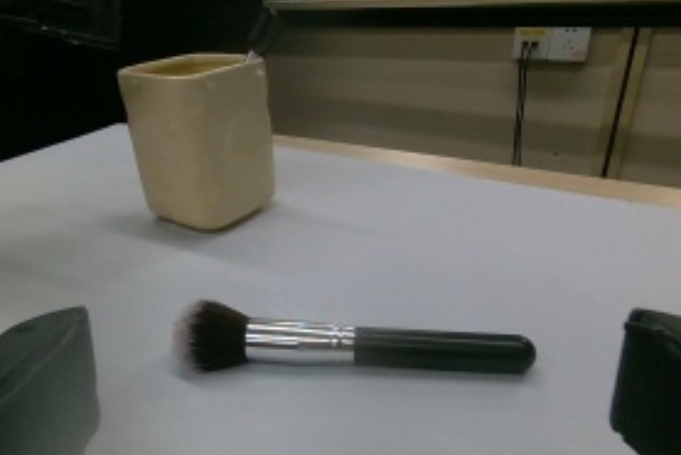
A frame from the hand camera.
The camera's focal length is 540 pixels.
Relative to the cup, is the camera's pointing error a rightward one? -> Yes.
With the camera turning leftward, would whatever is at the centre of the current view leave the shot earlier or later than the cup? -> Earlier.
